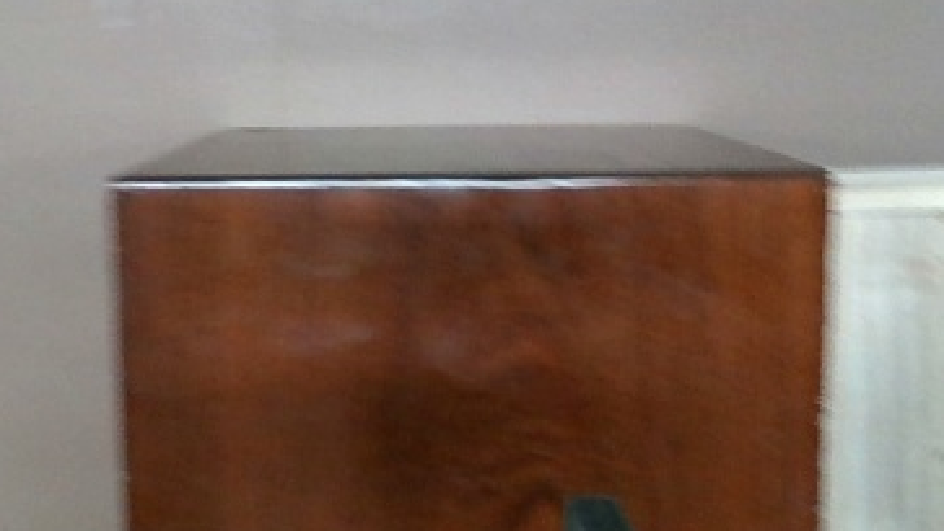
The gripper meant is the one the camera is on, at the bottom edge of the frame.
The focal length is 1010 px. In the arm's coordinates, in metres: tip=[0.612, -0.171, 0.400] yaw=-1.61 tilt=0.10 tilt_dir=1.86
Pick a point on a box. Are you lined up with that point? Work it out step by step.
Box: pixel (455, 413)
Going straight down, the gripper lands at: (358, 244)
Gap right in the image ≈ 0.034 m
Gap up in the image ≈ -0.063 m
Image right, in the arm's axes = (cos(yaw), sin(yaw)) = (cos(-1.61), sin(-1.61)) = (-0.039, -0.999)
Image up, in the arm's axes = (-sin(yaw), cos(yaw)) = (0.999, -0.039)
Move = gap right · image right + gap up · image up = 0.034 · (-0.039, -0.999) + (-0.063) · (0.999, -0.039) = (-0.064, -0.032) m
New position = tip + move = (0.612, -0.171) + (-0.064, -0.032) = (0.548, -0.203) m
Distance to move = √((-0.064)² + (-0.032)²) = 0.072 m
Lined up (within 0.02 m)? 0.072 ≥ 0.02, so no
